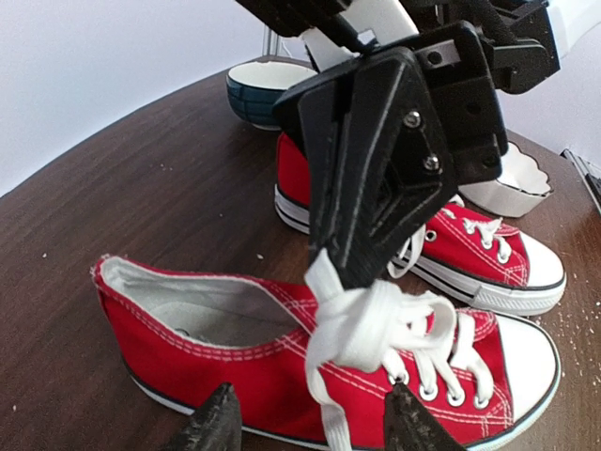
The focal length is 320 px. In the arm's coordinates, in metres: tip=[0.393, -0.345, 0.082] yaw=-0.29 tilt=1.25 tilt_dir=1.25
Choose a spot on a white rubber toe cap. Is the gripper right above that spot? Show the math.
White rubber toe cap: at (531, 354)
Spot straight below the gripper: (312, 398)
Offset right in the picture ≈ 0.125 m
Offset up in the picture ≈ 0.025 m
Picture right, in the arm's axes = (cos(yaw), sin(yaw)) = (cos(-0.29), sin(-0.29)) = (0.958, -0.286)
Picture up, in the arm's axes = (-sin(yaw), cos(yaw)) = (0.286, 0.958)
Move = offset right × picture right + offset up × picture up = 0.125 × (0.958, -0.286) + 0.025 × (0.286, 0.958) = (0.127, -0.012) m
Goal = tip + move = (0.393, -0.345) + (0.127, -0.012) = (0.520, -0.357) m
Length of the move = √(0.127² + (-0.012)²) = 0.128 m
Lined up (within 0.02 m)? 0.128 ≥ 0.02, so no
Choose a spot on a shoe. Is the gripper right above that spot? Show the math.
Shoe: at (489, 265)
Spot straight below the gripper: (312, 398)
Offset right in the picture ≈ 0.124 m
Offset up in the picture ≈ 0.093 m
Picture right, in the arm's axes = (cos(yaw), sin(yaw)) = (cos(-0.29), sin(-0.29)) = (0.958, -0.286)
Picture up, in the arm's axes = (-sin(yaw), cos(yaw)) = (0.286, 0.958)
Move = offset right × picture right + offset up × picture up = 0.124 × (0.958, -0.286) + 0.093 × (0.286, 0.958) = (0.145, 0.054) m
Goal = tip + move = (0.393, -0.345) + (0.145, 0.054) = (0.538, -0.291) m
Length of the move = √(0.145² + 0.054²) = 0.155 m
Lined up (within 0.02 m)? 0.155 ≥ 0.02, so no
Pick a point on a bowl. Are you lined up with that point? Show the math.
Bowl: at (245, 85)
Spot straight below the gripper: (312, 398)
Offset right in the picture ≈ -0.070 m
Offset up in the picture ≈ 0.291 m
Picture right, in the arm's axes = (cos(yaw), sin(yaw)) = (cos(-0.29), sin(-0.29)) = (0.958, -0.286)
Picture up, in the arm's axes = (-sin(yaw), cos(yaw)) = (0.286, 0.958)
Move = offset right × picture right + offset up × picture up = -0.070 × (0.958, -0.286) + 0.291 × (0.286, 0.958) = (0.016, 0.299) m
Goal = tip + move = (0.393, -0.345) + (0.016, 0.299) = (0.409, -0.046) m
Length of the move = √(0.016² + 0.299²) = 0.299 m
Lined up (within 0.02 m)? 0.299 ≥ 0.02, so no
